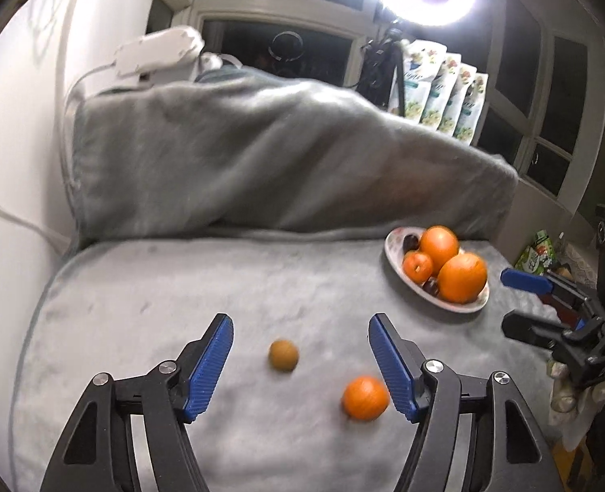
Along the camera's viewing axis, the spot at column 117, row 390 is 2.3 inches out.
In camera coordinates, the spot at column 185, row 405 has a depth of 2.3 inches.
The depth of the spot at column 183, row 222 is 11.3 inches.
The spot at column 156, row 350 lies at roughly 7.0 inches from the camera.
